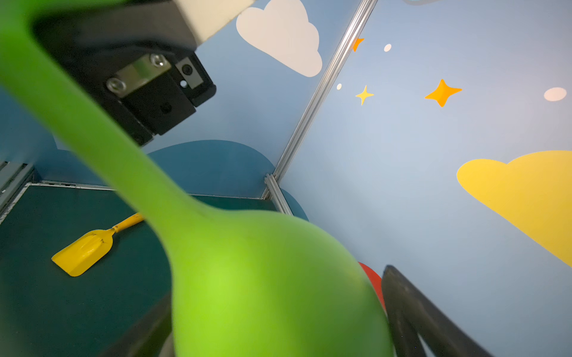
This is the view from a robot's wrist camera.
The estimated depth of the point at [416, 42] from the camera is 0.522 meters.
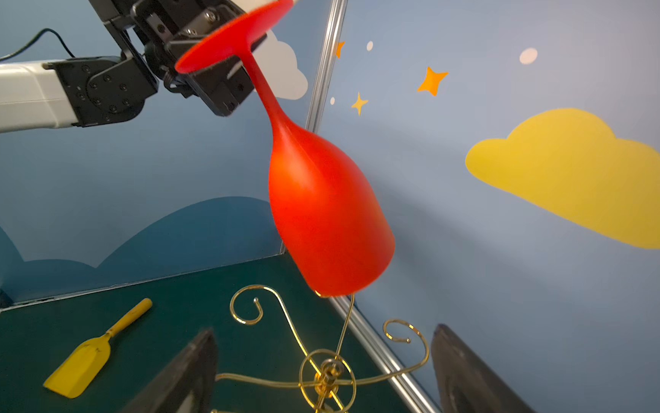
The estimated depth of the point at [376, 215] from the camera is 0.178 meters.
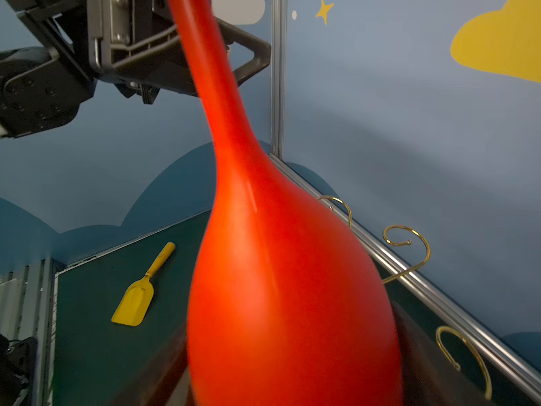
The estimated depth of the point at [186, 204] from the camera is 0.835 meters.
